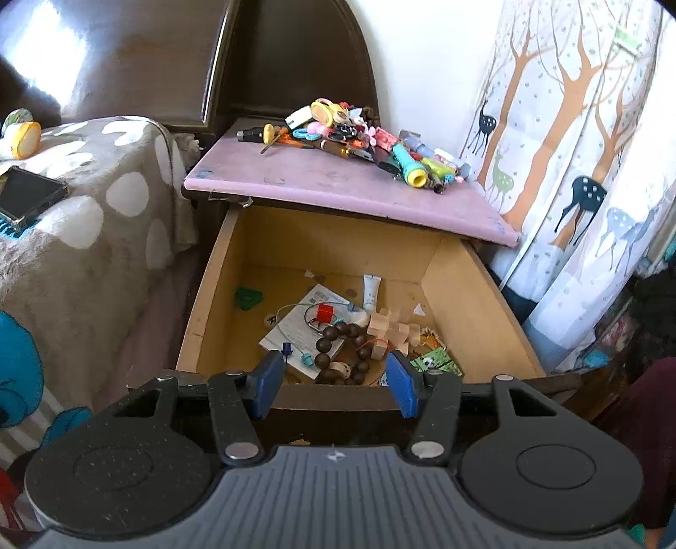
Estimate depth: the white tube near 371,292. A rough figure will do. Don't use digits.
fifty-three centimetres
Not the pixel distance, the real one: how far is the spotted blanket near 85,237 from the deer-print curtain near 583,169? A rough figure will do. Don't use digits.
sixty-two centimetres
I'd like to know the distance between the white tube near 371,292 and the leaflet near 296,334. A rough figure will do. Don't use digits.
eighteen centimetres
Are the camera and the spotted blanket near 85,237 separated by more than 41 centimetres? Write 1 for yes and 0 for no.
0
